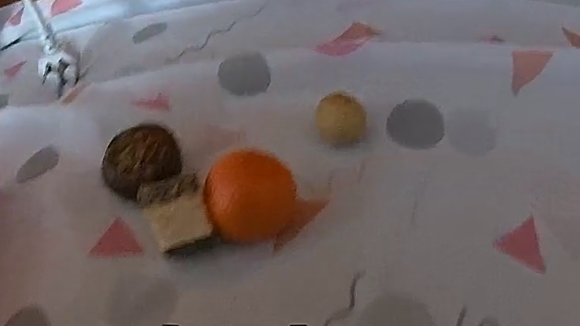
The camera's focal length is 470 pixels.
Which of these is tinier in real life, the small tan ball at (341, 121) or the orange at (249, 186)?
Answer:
the small tan ball
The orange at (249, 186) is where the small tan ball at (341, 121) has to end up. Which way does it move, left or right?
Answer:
left
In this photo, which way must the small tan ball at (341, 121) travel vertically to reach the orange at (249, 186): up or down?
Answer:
down
